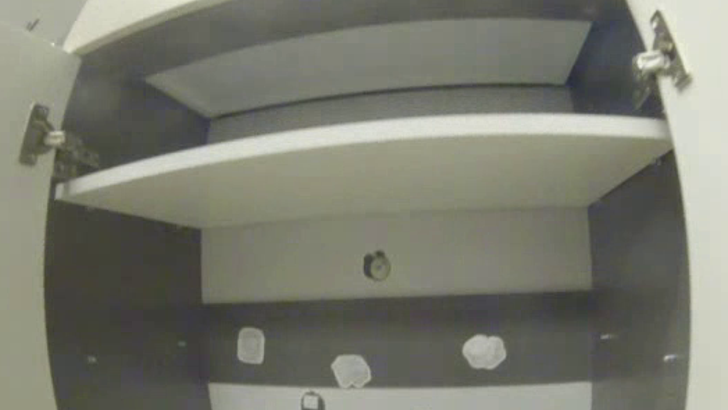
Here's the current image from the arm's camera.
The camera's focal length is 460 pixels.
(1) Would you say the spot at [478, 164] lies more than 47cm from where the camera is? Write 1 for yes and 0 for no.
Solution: 0
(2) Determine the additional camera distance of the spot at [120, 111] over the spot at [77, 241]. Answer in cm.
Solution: Roughly 6.2cm
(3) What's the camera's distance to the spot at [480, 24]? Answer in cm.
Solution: Roughly 38.7cm
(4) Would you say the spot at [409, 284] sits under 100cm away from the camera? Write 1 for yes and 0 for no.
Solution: 1
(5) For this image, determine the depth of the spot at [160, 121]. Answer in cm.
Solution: Roughly 49.4cm
